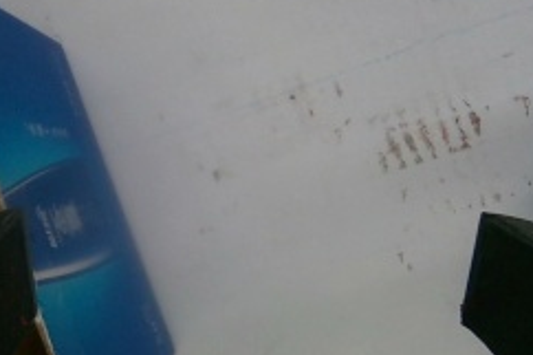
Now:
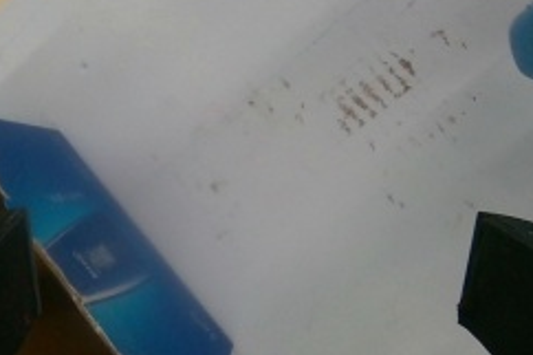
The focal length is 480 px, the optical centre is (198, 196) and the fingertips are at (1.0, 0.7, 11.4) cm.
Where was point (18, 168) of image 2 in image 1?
out of view
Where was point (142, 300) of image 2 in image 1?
[96, 283]
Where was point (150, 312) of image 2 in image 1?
[101, 297]
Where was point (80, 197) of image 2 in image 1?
[63, 136]
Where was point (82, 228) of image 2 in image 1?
[55, 177]
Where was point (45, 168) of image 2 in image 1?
[31, 87]
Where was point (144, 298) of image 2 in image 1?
[99, 281]
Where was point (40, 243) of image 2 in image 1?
[2, 188]
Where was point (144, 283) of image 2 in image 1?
[104, 262]
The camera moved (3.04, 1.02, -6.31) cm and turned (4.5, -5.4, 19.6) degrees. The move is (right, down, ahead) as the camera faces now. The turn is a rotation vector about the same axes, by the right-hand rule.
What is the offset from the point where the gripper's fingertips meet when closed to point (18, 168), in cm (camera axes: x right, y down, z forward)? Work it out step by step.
Match in image 1: out of view, so can't triangulate
Depth ~ 30.5 cm
Right of the camera = (x - centre x) * depth / focal length = (18 - 198) * 30.5 / 480 = -11.4 cm
Down from the camera = (y - centre y) * depth / focal length = (168 - 196) * 30.5 / 480 = -1.8 cm
Offset = (right, down, depth) - fingertips = (-11.4, -1.8, 30.5) - (1.0, 0.7, 11.4) = (-12.4, -2.5, 19.1) cm
Between the fingers? no
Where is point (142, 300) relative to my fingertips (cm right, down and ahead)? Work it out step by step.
Match in image 1: (96, 283)
Lens distortion: small
Corrected for the turn = (96, 283) rotated by (-4.5, 5.4, -19.6) degrees = (182, 343)
Disparity in y = 343 - 300 = 43 px
Pixels from centre = 343 - 196 = 147 px
Depth = (focal length * move down - pixels from centre * move ahead) / disparity = (480 * 1.02 - 147 * (-6.31)) / 43 = (489.6 - (-927.57)) / 43 = 1417.17 / 43 = 33.0 cm
Right of the camera = (x - centre x) * depth / focal length = (142 - 198) * 33.0 / 480 = -3.9 cm
Down from the camera = (y - centre y) * depth / focal length = (300 - 196) * 33.0 / 480 = 7.2 cm
Offset = (right, down, depth) - fingertips = (-3.9, 7.2, 33.0) - (1.0, 0.7, 11.4) = (-4.9, 6.5, 21.6) cm
Between the fingers? no
